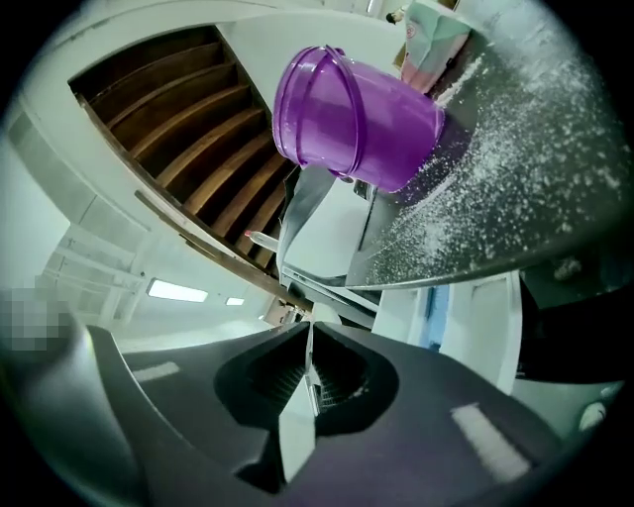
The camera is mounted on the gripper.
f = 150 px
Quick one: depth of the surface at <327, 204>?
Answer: It's about 43.8 centimetres away.
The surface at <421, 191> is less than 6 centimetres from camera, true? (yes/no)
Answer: no
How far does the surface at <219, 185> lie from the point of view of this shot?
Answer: Depth: 96.0 centimetres.
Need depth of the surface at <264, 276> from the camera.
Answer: It's roughly 147.9 centimetres from the lens.
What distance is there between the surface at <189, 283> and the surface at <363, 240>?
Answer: Around 290.3 centimetres, point to point.
